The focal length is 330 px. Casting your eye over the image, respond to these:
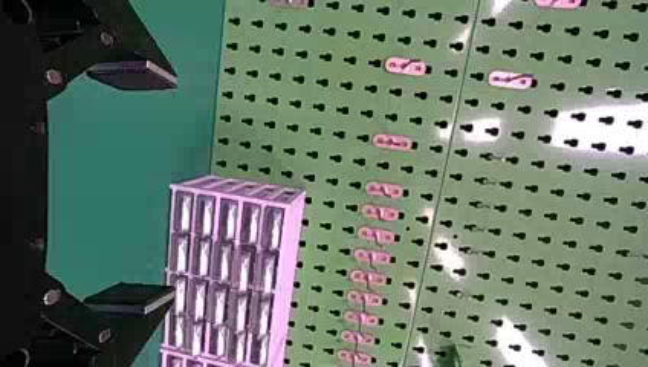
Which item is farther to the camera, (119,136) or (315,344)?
(315,344)

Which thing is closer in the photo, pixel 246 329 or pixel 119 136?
pixel 119 136

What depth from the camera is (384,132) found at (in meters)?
0.672

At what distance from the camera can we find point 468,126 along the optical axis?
666mm

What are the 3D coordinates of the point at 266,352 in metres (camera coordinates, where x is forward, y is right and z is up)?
(0.607, -0.104, -0.308)

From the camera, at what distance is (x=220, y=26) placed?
0.669m

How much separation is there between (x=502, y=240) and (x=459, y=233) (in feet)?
0.287

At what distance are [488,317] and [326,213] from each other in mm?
415

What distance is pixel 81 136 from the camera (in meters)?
0.387

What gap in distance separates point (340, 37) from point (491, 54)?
292 millimetres

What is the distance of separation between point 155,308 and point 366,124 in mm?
579

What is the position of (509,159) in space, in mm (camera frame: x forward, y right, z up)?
(664, 378, 52)

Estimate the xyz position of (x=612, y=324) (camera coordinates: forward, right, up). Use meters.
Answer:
(0.676, 0.597, -0.287)

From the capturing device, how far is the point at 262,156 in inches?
28.01

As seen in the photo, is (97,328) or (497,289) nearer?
(97,328)

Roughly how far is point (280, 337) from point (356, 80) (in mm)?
557

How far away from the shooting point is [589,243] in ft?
2.157

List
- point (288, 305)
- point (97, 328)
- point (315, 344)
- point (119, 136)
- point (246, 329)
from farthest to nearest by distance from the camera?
1. point (315, 344)
2. point (288, 305)
3. point (246, 329)
4. point (119, 136)
5. point (97, 328)

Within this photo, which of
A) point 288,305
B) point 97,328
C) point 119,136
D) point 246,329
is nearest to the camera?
point 97,328

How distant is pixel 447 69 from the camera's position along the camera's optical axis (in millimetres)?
638

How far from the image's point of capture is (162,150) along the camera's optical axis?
54.6 cm

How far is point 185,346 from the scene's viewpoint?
62.6 cm

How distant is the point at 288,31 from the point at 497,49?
0.408 metres
